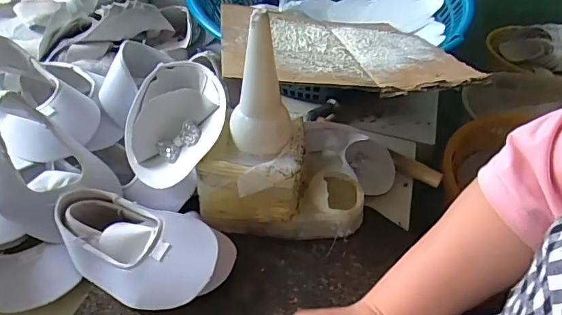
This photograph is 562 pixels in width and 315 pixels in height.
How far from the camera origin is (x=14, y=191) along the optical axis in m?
0.50

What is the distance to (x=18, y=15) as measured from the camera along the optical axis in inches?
34.38

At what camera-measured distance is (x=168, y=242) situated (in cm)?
47.8

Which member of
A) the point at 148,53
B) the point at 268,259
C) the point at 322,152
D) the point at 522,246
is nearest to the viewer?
the point at 522,246

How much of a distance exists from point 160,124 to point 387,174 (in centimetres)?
33.6

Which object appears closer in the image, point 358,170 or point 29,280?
point 29,280

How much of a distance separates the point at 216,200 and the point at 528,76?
61.76 inches

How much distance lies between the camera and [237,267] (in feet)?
1.74

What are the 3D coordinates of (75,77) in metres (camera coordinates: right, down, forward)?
(-0.283, -0.110, 0.624)

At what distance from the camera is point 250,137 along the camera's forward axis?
1.610ft

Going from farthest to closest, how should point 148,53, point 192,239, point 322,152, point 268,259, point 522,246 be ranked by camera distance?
point 322,152 > point 148,53 > point 268,259 > point 192,239 > point 522,246

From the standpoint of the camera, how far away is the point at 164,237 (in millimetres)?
480

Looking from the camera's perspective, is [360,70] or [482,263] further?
[360,70]

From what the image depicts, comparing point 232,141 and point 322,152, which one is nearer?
point 232,141

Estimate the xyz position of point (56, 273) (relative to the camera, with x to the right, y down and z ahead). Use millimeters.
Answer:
(-251, 130, 505)

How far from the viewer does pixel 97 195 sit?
514 mm

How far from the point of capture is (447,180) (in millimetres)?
1023

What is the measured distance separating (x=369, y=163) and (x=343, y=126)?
0.225ft

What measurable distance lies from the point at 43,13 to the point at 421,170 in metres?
0.74

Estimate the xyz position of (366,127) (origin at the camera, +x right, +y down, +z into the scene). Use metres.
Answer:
(0.146, -0.052, 0.773)

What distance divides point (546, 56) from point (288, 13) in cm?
135.5

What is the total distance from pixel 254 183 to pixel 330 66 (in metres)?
0.22

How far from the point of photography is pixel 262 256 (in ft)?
1.79
